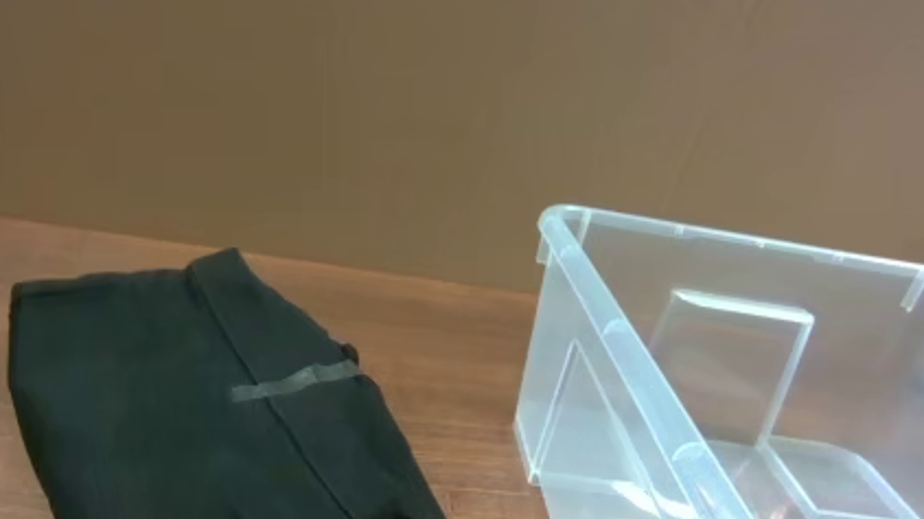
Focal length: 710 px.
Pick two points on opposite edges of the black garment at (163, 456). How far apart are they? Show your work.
Actual size ≈ 16.5 cm
Opposite edges: (37, 477), (392, 420)
Apparent size = √((392 - 37)² + (477 - 420)²) = 360 px
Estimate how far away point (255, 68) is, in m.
0.531
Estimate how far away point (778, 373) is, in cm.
44.4
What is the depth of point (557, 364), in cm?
36.5
